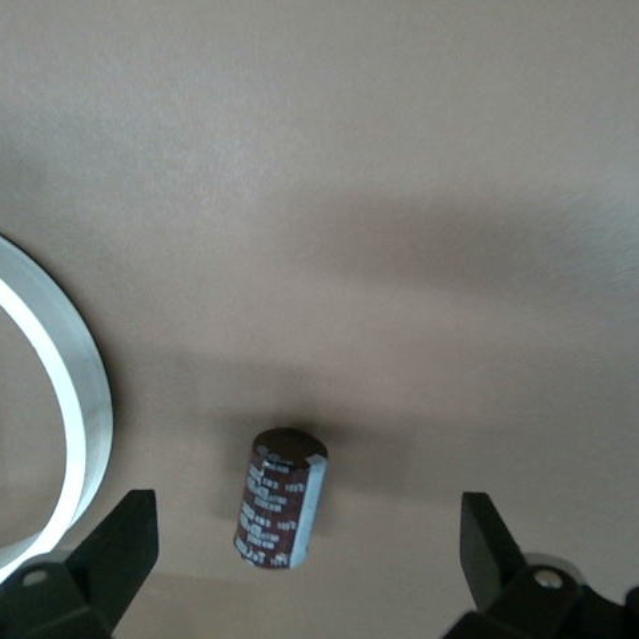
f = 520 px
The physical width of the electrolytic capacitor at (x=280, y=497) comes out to 2.9 cm.
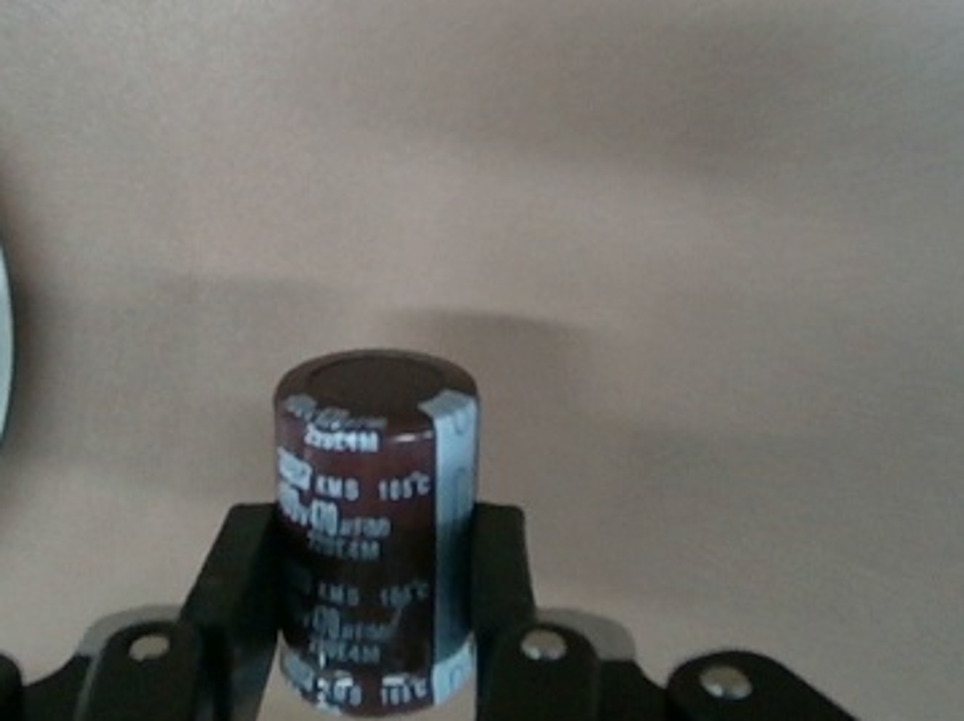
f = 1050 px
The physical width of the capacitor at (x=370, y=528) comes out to 2.7 cm.
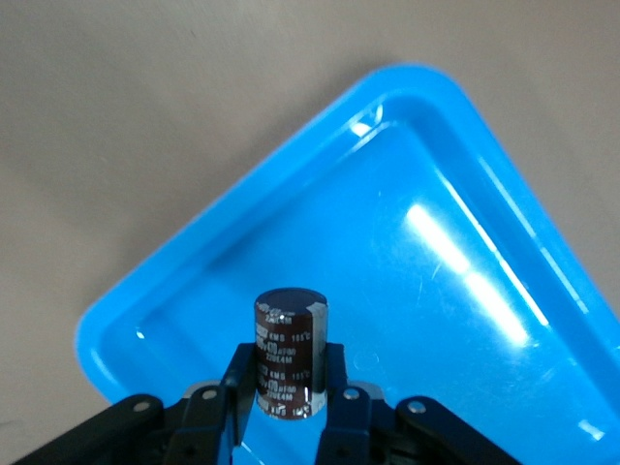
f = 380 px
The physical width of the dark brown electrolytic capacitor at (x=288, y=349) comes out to 2.7 cm.
